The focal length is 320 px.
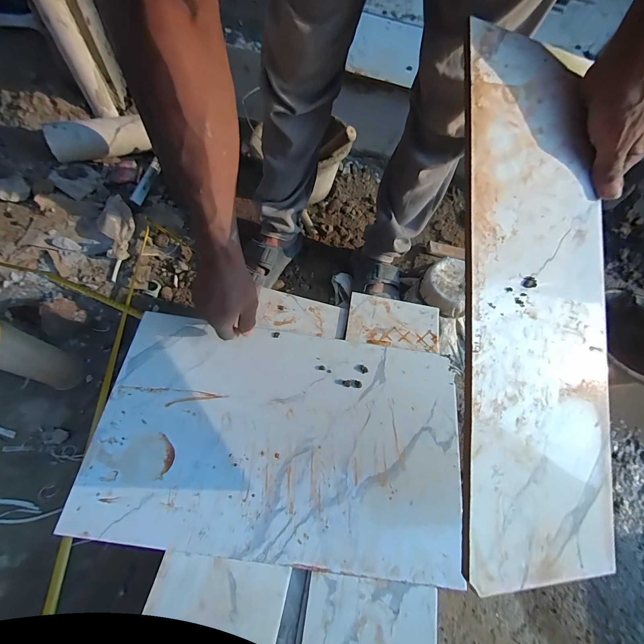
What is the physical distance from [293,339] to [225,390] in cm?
12.6

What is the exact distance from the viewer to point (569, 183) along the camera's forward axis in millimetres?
305

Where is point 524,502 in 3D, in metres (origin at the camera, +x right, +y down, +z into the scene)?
(0.167, 0.149, 0.262)

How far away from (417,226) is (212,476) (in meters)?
0.584

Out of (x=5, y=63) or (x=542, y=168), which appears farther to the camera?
(x=5, y=63)

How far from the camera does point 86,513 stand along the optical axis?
15.14 inches

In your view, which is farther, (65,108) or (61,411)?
(65,108)

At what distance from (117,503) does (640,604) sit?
3.101 feet

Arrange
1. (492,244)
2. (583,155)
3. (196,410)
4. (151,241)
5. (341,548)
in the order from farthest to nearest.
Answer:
(151,241) → (196,410) → (341,548) → (583,155) → (492,244)

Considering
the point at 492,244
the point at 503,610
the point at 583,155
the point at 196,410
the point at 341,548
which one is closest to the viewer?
the point at 492,244

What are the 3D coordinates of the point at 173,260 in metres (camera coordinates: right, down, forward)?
(-0.364, -0.150, 0.778)

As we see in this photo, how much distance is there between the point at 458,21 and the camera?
15.96 inches

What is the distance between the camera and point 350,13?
43.9 cm

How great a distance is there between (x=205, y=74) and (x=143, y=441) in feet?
1.400

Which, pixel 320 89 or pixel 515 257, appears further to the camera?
pixel 320 89

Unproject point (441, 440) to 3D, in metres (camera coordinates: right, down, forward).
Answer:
(0.170, 0.168, 0.452)

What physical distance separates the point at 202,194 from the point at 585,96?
384 millimetres

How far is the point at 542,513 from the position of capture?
0.871 ft

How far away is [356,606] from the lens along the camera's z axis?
1.236ft

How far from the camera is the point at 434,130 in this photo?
47.9cm

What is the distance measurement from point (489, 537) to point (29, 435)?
757mm

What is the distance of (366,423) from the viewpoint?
45.5 cm

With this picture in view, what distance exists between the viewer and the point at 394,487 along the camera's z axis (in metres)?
0.423
